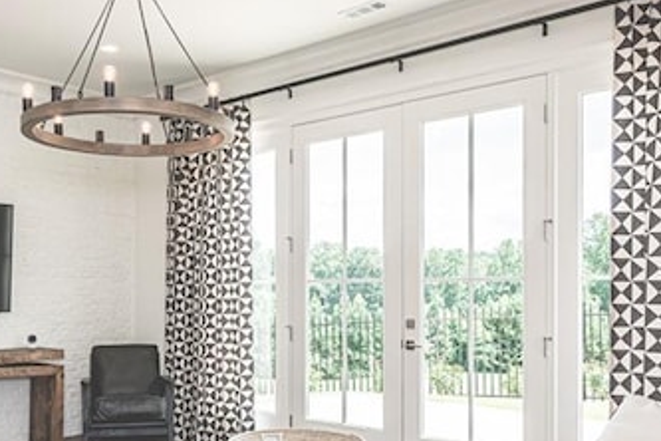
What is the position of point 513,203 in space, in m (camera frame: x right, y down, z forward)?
(1.01, -0.09, 4.25)

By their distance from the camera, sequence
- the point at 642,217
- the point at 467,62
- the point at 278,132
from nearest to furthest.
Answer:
1. the point at 642,217
2. the point at 467,62
3. the point at 278,132

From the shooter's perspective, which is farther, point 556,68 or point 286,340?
point 286,340

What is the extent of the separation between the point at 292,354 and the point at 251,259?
0.77 meters

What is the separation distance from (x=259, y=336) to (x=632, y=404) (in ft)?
10.5

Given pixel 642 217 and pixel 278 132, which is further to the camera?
pixel 278 132

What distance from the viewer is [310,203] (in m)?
5.10

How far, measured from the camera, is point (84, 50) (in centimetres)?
478

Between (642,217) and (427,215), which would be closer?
(642,217)

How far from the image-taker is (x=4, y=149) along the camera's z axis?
5245 mm

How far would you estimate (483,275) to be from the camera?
4306 mm

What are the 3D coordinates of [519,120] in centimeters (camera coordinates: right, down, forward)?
(104, -55, 428)

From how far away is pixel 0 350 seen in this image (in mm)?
4737

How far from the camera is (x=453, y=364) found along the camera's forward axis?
14.3 ft

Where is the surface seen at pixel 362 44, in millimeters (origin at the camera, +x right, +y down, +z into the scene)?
(186, -1134, 4836)

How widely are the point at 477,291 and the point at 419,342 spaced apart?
1.58ft

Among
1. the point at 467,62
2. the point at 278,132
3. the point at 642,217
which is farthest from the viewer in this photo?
the point at 278,132

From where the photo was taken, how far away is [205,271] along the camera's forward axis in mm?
5419

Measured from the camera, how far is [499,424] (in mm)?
4181

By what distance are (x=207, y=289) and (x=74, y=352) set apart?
51.1 inches

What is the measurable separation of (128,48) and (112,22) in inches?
18.7

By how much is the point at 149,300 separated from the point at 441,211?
9.01 ft

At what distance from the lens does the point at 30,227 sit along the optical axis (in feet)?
17.5
